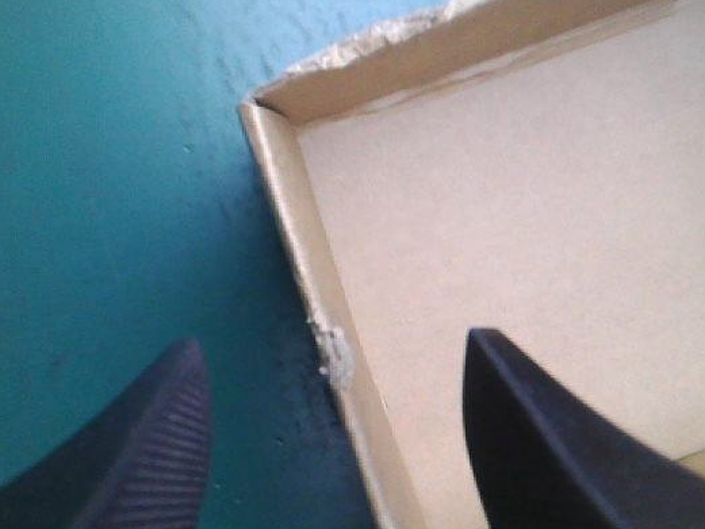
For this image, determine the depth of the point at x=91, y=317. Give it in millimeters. 267
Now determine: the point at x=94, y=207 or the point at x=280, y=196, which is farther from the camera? point at x=94, y=207
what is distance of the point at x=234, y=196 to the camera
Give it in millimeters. 266
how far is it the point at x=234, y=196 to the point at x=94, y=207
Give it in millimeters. 55
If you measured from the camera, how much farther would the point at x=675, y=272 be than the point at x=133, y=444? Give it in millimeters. 200
